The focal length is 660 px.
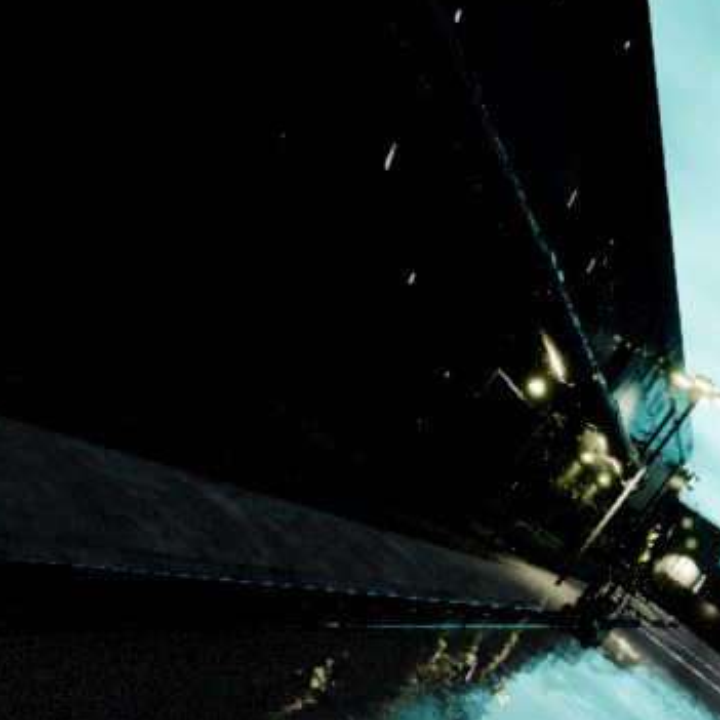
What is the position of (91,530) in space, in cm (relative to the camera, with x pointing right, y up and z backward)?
(-218, -144, -549)

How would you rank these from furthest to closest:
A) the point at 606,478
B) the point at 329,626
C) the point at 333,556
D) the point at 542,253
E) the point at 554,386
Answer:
the point at 606,478 > the point at 554,386 > the point at 542,253 > the point at 333,556 > the point at 329,626

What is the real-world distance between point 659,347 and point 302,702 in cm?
2322

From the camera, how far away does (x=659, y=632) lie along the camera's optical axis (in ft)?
143

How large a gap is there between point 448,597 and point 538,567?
1775 cm

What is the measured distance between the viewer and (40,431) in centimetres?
683

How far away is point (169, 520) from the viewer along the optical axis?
6.69 m

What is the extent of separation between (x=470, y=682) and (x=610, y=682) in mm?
8641

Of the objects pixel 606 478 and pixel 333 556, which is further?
pixel 606 478

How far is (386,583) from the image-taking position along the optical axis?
9.36m

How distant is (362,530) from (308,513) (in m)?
1.71

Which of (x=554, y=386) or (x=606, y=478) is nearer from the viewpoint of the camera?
(x=554, y=386)

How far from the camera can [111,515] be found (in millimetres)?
5984

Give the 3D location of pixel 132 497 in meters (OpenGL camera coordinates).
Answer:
(-2.23, -1.43, -6.67)

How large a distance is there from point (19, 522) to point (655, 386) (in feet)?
88.6

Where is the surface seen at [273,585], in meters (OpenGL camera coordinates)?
(-0.89, -2.39, -6.69)

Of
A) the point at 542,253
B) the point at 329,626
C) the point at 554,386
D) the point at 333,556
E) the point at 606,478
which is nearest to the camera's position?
the point at 329,626

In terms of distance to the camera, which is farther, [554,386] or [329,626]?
[554,386]

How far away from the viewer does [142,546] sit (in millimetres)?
5761

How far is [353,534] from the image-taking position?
36.3 ft

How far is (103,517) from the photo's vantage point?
585 centimetres

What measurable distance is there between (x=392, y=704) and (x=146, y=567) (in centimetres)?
296

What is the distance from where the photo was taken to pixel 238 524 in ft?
25.9
